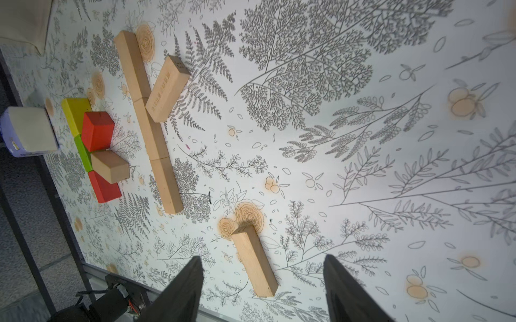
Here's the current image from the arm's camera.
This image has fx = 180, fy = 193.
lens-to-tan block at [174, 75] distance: 19 cm.
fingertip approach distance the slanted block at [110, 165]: 20 cm.
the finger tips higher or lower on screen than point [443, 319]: Higher.
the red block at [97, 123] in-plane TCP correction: 26 cm left, 1 cm up.
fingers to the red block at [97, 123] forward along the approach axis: 22 cm.
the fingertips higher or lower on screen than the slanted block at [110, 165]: Lower.
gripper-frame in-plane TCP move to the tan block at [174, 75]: 9 cm left, 8 cm up.
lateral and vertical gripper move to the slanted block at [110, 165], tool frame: 25 cm left, 5 cm down.
